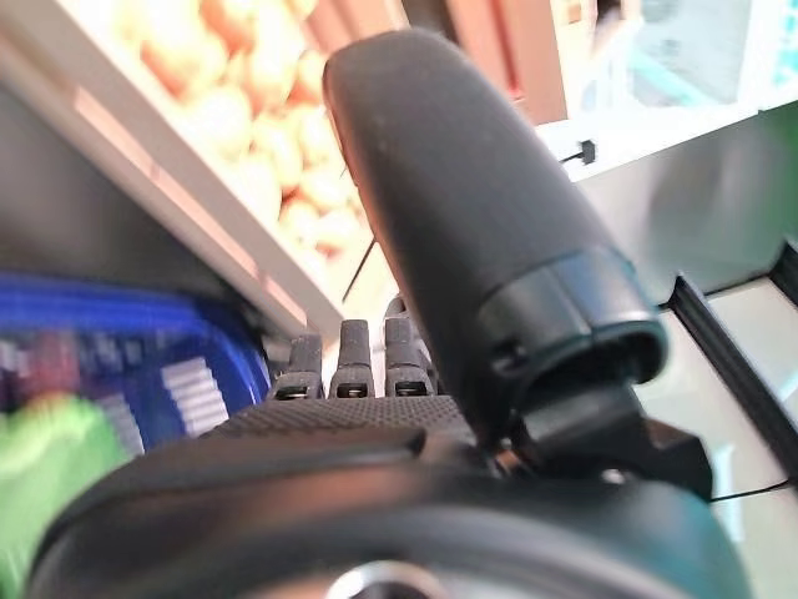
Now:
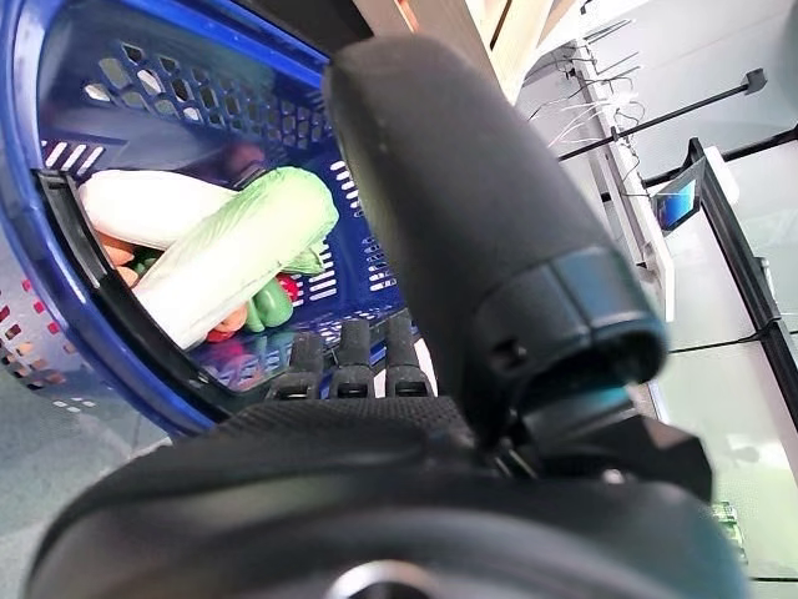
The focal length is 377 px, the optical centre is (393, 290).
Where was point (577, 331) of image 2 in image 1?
on the gripper
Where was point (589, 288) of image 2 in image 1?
on the gripper
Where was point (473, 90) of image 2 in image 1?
on the gripper
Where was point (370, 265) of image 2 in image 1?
hidden
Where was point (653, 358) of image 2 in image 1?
on the gripper
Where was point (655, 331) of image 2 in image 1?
on the gripper
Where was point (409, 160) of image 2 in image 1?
on the gripper
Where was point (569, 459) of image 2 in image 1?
on the gripper
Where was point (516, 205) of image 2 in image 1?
on the gripper
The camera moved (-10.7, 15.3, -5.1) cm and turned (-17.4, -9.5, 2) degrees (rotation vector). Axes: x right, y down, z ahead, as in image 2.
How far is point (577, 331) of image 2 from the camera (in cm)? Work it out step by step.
Match in image 1: it moves with the camera, so can't triangulate
Estimated depth ≈ 5.0 cm
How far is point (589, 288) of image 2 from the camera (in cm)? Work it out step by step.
Match in image 1: it moves with the camera, so can't triangulate
Estimated depth ≈ 5.1 cm
